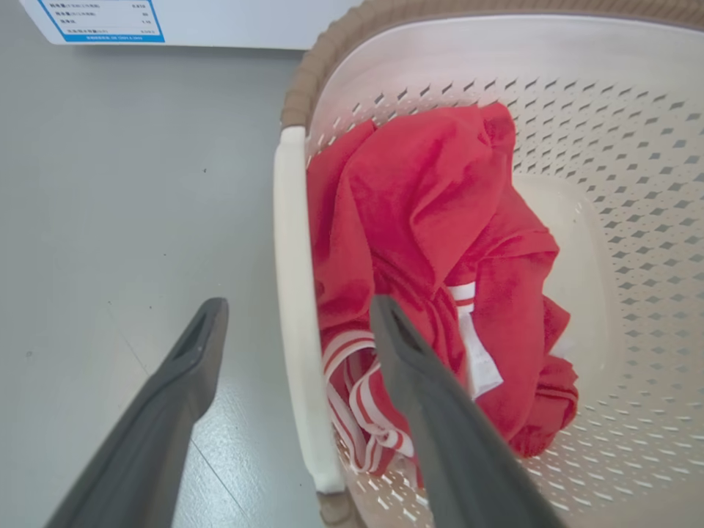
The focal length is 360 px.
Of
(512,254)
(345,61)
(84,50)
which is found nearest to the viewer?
(345,61)

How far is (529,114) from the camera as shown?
8.58 inches

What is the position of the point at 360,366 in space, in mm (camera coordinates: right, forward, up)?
(3, 170, -47)

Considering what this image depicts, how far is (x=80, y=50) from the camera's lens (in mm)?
245

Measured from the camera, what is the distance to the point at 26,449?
0.675 feet

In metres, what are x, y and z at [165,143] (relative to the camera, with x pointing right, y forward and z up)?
(-0.142, 0.253, 0.092)

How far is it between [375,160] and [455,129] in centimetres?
4.0

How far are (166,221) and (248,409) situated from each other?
146 mm

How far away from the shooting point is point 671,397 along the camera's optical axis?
243 mm

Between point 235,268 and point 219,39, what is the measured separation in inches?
6.00

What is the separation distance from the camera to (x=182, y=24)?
19.8 cm

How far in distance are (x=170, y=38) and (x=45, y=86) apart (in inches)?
4.87

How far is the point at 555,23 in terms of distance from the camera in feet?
0.524

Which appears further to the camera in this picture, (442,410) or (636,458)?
(636,458)

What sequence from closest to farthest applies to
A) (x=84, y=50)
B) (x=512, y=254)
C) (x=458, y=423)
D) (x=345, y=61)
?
1. (x=458, y=423)
2. (x=345, y=61)
3. (x=512, y=254)
4. (x=84, y=50)

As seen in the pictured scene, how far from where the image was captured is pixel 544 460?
21.9 cm

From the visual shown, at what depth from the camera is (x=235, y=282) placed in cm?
25.1

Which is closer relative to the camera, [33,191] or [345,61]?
[345,61]

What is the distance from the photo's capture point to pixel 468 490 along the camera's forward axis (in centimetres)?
6.0

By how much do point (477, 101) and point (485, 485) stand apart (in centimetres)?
18.9

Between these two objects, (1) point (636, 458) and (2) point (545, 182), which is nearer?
(1) point (636, 458)

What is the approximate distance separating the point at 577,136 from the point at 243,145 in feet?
0.746

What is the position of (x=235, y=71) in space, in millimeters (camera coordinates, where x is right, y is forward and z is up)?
(-93, 270, 153)
